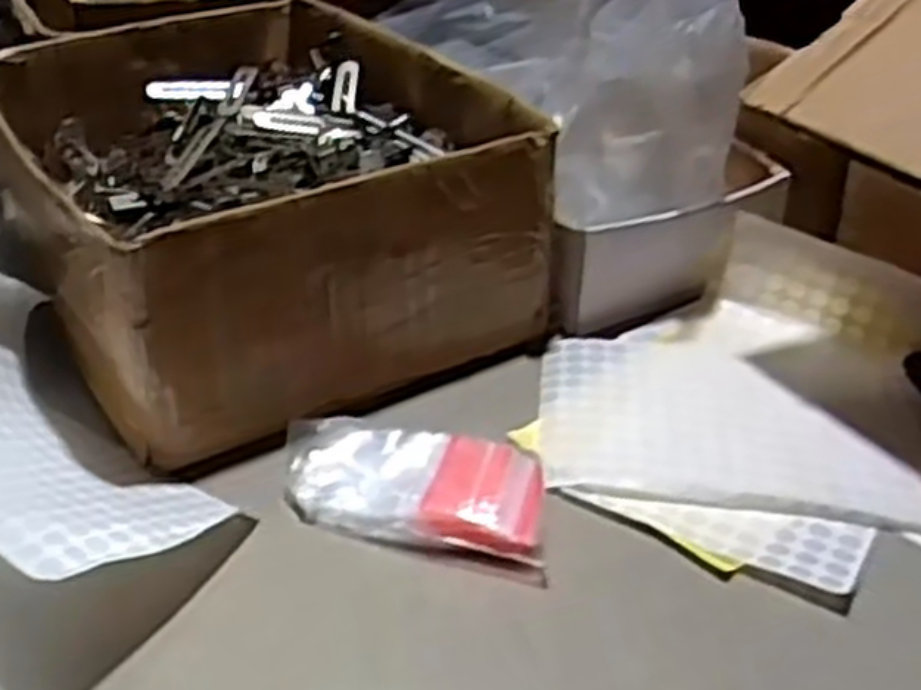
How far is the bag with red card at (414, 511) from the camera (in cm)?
51.4
